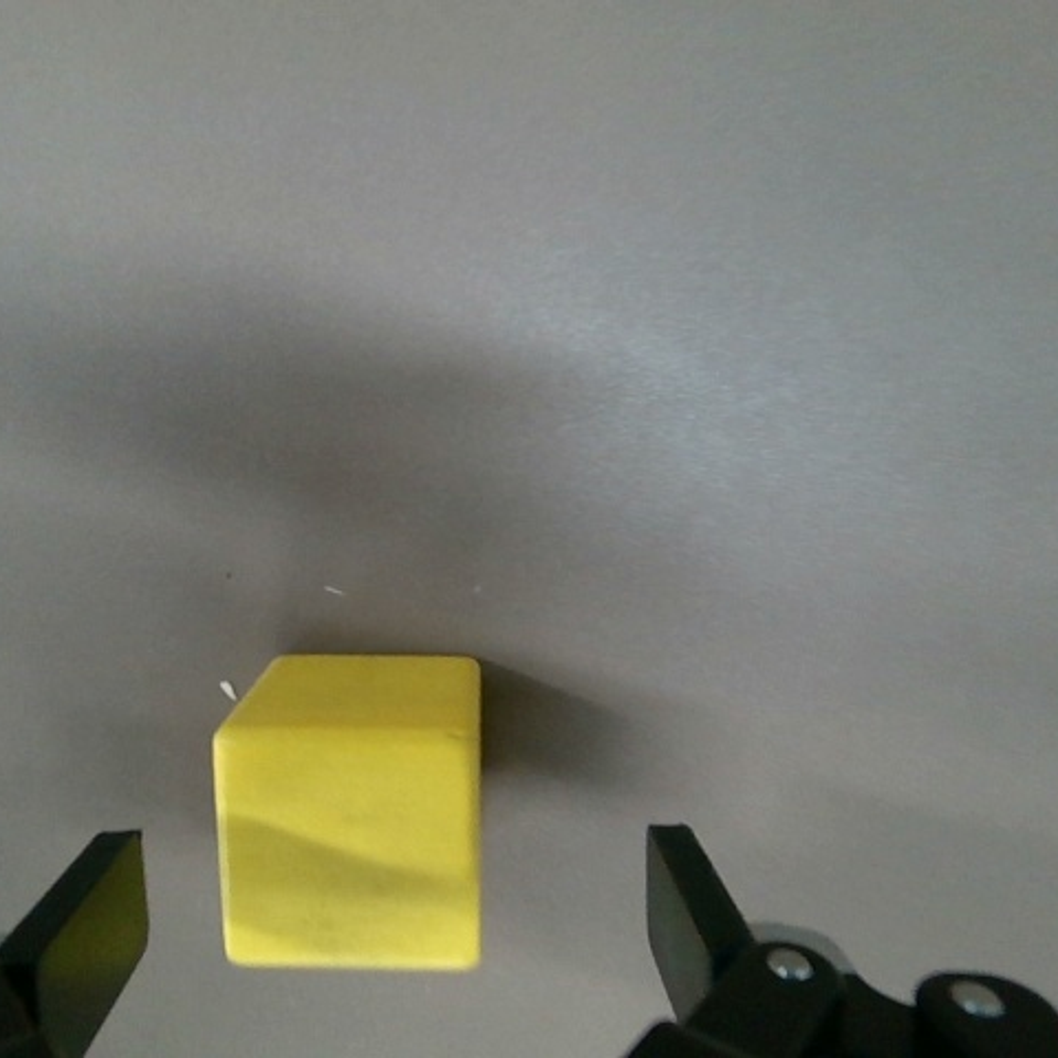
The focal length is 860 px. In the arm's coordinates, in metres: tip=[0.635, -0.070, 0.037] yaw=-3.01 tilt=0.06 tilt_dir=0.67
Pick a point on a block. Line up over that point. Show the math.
Block: pixel (347, 759)
Spot straight below the gripper: (396, 842)
Offset right in the image ≈ -0.007 m
Offset up in the image ≈ 0.020 m
Image right, in the arm's axes = (cos(yaw), sin(yaw)) = (cos(-3.01), sin(-3.01)) = (-0.991, -0.131)
Image up, in the arm's axes = (-sin(yaw), cos(yaw)) = (0.131, -0.991)
Move = offset right * image right + offset up * image up = -0.007 * (-0.991, -0.131) + 0.020 * (0.131, -0.991) = (0.010, -0.019) m
Goal = tip + move = (0.635, -0.070) + (0.010, -0.019) = (0.645, -0.089) m
Length of the move = sqrt(0.010^2 + (-0.019)^2) = 0.021 m
Lined up before moving (within 0.02 m)? 0.021 >= 0.02, so no
